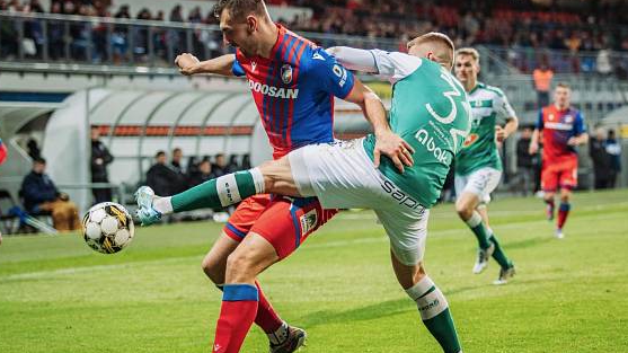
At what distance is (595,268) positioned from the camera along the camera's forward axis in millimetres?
13392

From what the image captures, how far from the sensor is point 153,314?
10.5 m

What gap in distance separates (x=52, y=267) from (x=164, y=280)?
2831mm

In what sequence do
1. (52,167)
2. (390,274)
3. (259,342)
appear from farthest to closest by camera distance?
1. (52,167)
2. (390,274)
3. (259,342)

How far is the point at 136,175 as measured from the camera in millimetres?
26498

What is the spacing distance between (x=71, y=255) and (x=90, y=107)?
24.1ft

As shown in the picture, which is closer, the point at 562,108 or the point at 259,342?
the point at 259,342

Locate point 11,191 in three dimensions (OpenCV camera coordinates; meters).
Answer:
(-6.70, 0.32, 24.28)

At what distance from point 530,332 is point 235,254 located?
3309mm

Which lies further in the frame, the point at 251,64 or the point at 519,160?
the point at 519,160

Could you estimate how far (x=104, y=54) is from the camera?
2796 cm

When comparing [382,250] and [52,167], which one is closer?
[382,250]

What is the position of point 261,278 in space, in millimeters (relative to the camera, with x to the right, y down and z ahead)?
(-660, 1264, 13630)

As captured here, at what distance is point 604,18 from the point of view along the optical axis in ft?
189

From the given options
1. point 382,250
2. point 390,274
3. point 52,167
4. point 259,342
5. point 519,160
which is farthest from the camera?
point 519,160

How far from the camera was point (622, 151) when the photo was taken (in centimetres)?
4036

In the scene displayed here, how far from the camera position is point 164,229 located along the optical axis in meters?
24.3

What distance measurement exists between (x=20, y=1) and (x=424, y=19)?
63.4 ft

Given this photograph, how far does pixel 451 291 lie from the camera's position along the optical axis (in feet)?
38.1

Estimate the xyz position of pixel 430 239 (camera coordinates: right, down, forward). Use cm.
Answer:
(203, 111, 1914)

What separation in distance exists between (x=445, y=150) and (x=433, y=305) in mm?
1026

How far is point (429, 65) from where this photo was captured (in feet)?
21.6

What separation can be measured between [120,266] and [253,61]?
9.26 meters
